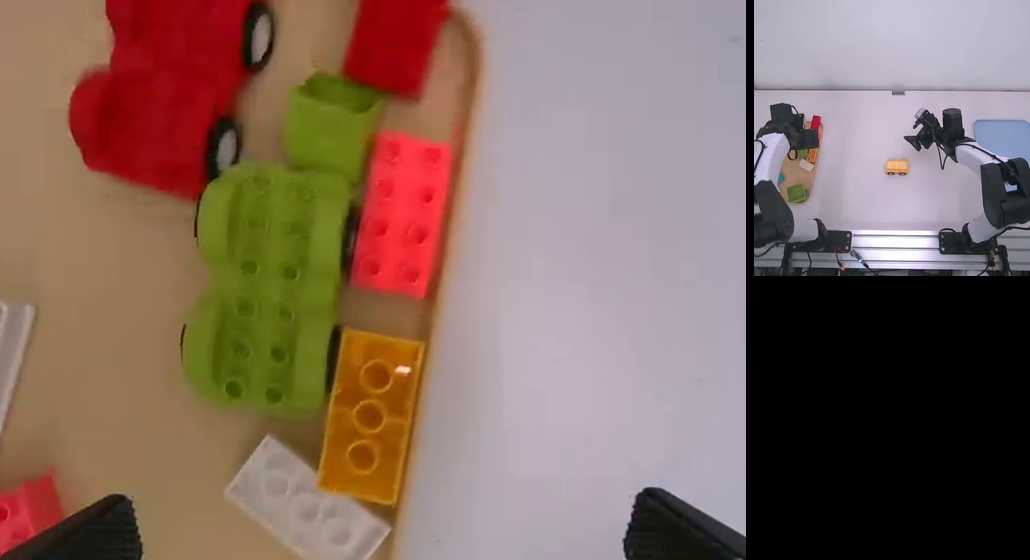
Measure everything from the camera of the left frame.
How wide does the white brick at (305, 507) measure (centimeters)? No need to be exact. roughly 3 cm
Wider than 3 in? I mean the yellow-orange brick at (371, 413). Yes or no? no
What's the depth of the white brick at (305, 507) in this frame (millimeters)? roughly 218 mm
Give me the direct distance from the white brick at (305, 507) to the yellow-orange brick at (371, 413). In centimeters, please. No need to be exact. roughly 5 cm
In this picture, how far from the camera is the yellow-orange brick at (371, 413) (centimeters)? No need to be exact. roughly 20 cm
